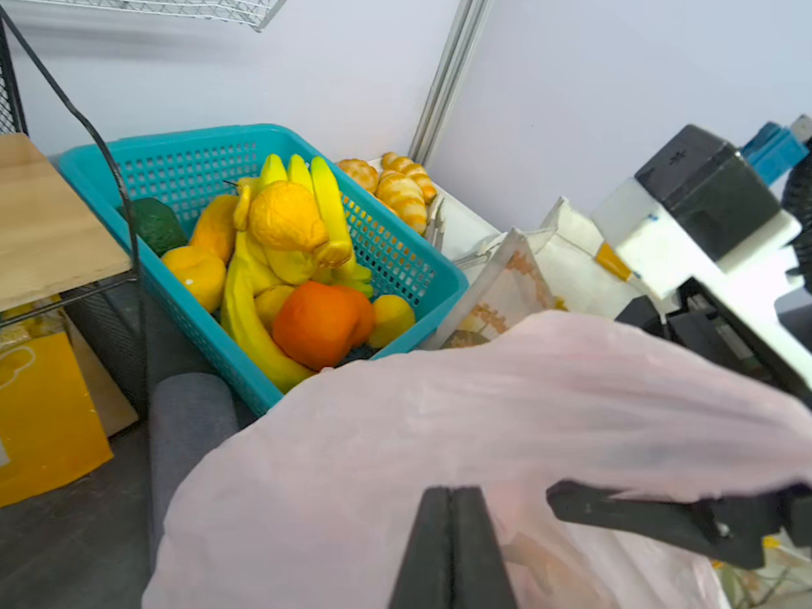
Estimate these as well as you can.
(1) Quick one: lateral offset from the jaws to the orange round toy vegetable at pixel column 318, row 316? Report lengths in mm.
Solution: 104 millimeters to the left
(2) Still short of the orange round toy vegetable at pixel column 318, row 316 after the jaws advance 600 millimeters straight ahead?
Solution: no
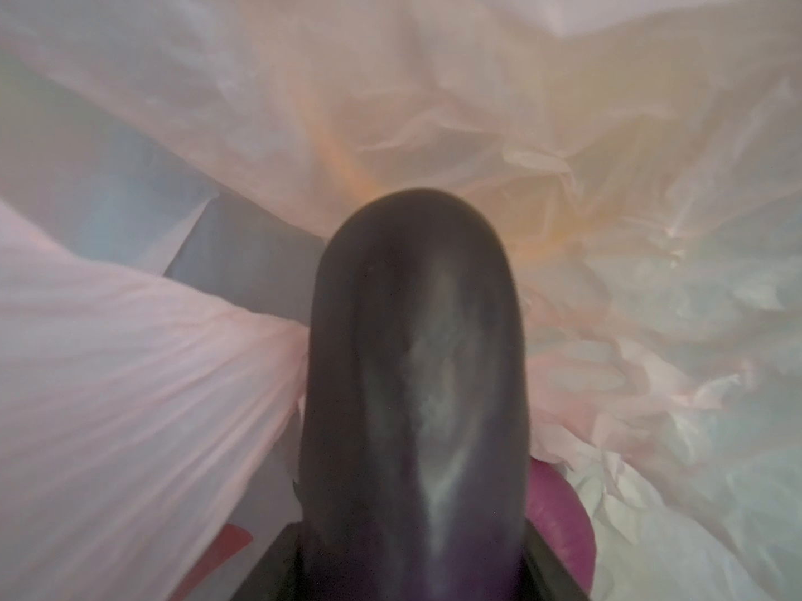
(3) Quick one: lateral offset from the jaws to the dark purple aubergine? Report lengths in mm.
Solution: 3 millimeters to the right
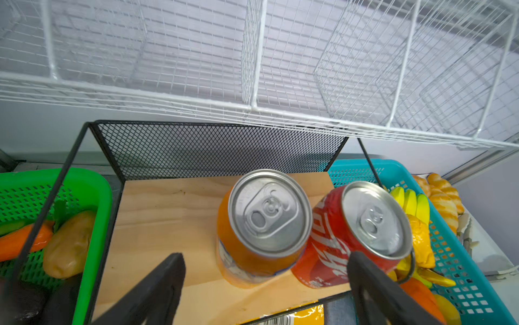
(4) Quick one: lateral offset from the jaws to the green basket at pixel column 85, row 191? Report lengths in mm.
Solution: 278 millimeters to the left
